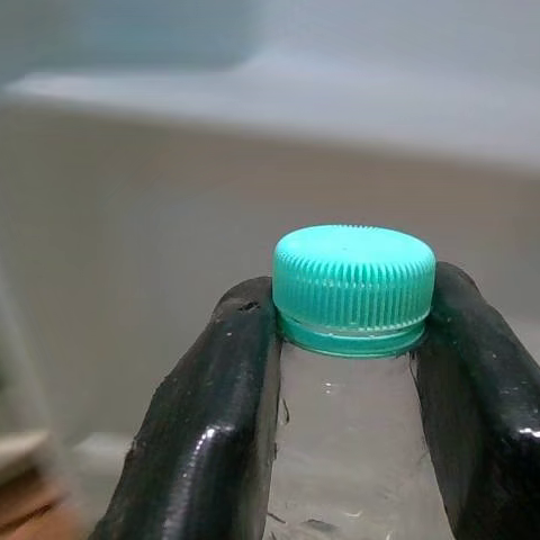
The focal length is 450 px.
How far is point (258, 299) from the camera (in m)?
0.081
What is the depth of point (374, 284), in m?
0.072
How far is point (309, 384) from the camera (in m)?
0.082
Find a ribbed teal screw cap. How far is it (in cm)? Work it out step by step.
Location: (351, 286)
Endpoints: (272, 284), (430, 297)
Span in pixels = √((430 − 272)² + (297 − 284)²) = 159 px
True span ≈ 2.8 cm
Distance = focal length × true span / span in pixels = 450 × 2.8 / 159 = 7.9 cm
